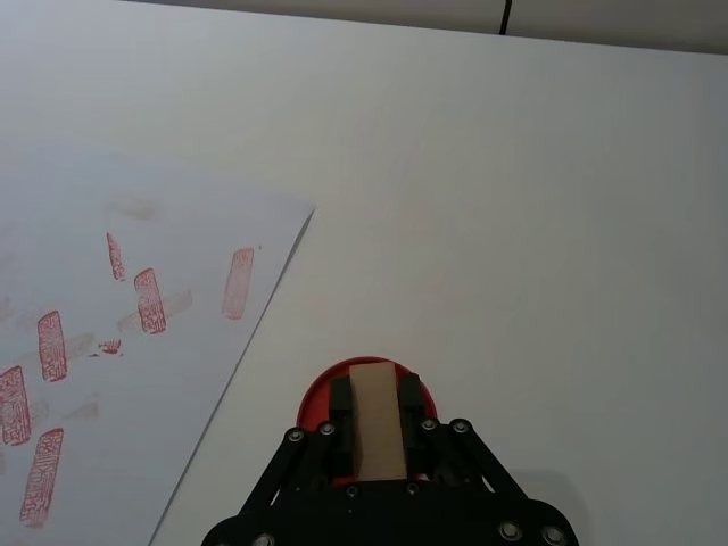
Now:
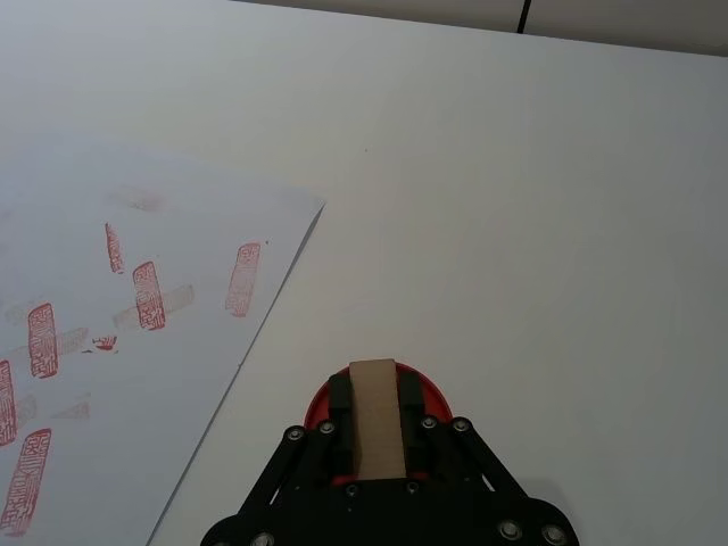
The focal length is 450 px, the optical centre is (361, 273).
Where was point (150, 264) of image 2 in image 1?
[150, 271]
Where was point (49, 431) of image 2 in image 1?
[61, 431]
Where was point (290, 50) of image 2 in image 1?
[279, 58]
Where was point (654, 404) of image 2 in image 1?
[626, 393]
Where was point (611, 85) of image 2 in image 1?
[590, 85]
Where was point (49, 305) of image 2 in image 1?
[57, 312]
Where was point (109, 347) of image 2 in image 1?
[114, 351]
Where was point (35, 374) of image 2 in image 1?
[46, 378]
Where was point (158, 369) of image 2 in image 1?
[160, 370]
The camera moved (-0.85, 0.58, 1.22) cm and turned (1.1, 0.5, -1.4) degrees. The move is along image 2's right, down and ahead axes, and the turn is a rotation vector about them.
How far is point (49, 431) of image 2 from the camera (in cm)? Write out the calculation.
Match in image 1: (61, 431)
Lens distortion: small
With the camera's turn undone = (61, 431) rotated by (-1.1, -0.5, 1.4) degrees = (49, 434)
Parallax in y = 434 − 431 = 3 px, too small to triangulate
Estimated depth ≈ 20.0 cm
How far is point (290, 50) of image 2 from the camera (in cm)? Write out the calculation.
Match in image 1: (279, 58)
Lens distortion: small
With the camera's turn undone = (279, 58) rotated by (-1.1, -0.5, 1.4) degrees = (281, 66)
Parallax in y = 66 − 50 = 16 px
Pixels from centre = 66 − 273 = -207 px
Depth = (focal length × move down − pixels from centre × move ahead) / parallax = (450 × 0.58 − (-207) × 1.22) / 16 = (261 − (-252.54)) / 16 = 513.54 / 16 = 32.1 cm
